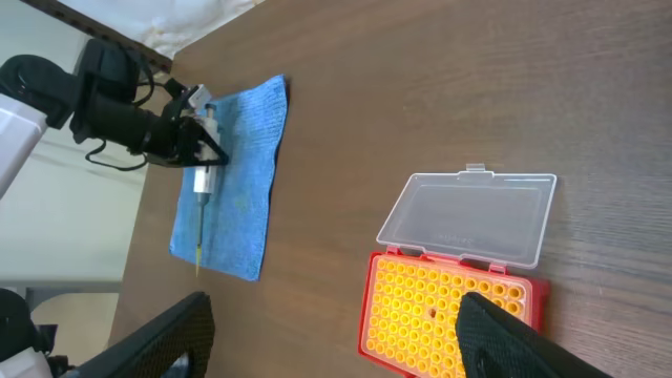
At what distance from the camera does the tip box at (441, 315) appear, in m? Round it. Use a full sentence.
The camera is separated from the tip box at (441, 315) by 0.24 m.
Estimate the real-world distance between the pipette at (203, 181) and the tip box at (441, 315). I need it in m. Round it. Use a full sentence.
The 3D distance between the pipette at (203, 181) and the tip box at (441, 315) comes to 0.46 m.
For this image, is the camera closer to the pipette at (203, 181) or not, when compared with the spot at pixel (45, 194)? Write 1 for yes and 0 for no.
1
What's the as-the-crow-flies distance from the spot at pixel (45, 194) to the blue cloth at (236, 179), in m? Round it. Use a full sentence.
In the real scene, the spot at pixel (45, 194) and the blue cloth at (236, 179) are separated by 1.19 m, point to point.
How far off is the spot at pixel (129, 176) from whoever took this picture, in m? Round it. Use a full sentence.
Along the camera's viewing axis, the spot at pixel (129, 176) is 1.51 m out.
Report the depth value at the blue cloth at (236, 179). I need it in m. Round it. Use a full sentence.
The depth at the blue cloth at (236, 179) is 0.56 m.
Can you measure the spot at pixel (251, 80) to the spot at pixel (60, 98), in m? Round it. Use a full sentence.
The spot at pixel (251, 80) and the spot at pixel (60, 98) are 0.28 m apart.
